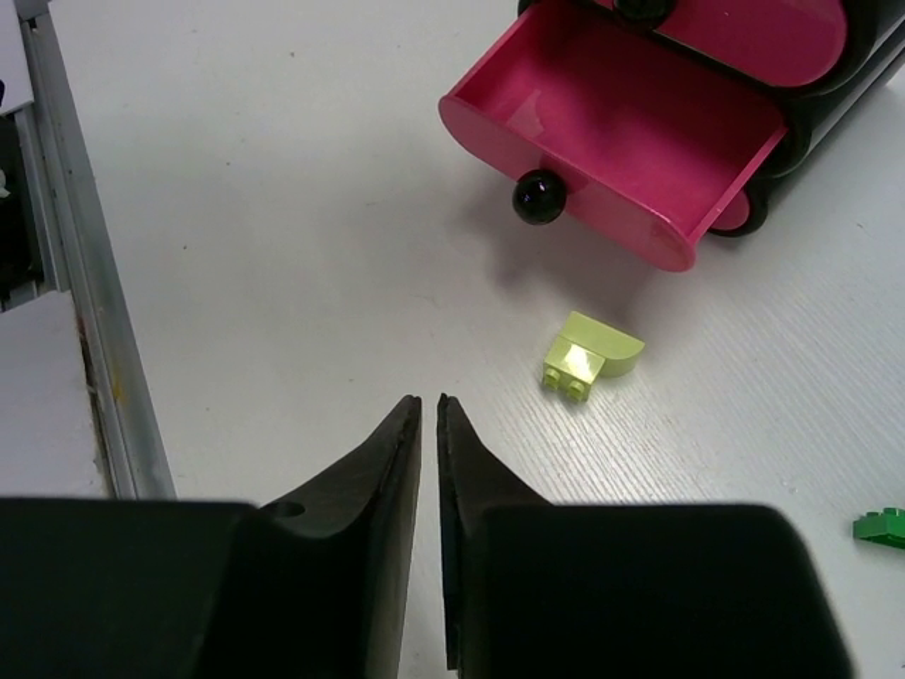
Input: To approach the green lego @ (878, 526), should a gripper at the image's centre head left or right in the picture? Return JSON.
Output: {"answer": "right"}
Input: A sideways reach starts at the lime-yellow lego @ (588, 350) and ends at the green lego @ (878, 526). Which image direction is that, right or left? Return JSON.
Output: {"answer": "right"}
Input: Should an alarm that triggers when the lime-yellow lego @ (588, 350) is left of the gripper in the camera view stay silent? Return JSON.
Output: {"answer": "yes"}
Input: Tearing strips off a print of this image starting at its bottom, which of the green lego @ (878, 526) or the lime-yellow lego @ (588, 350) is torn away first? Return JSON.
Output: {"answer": "the green lego"}
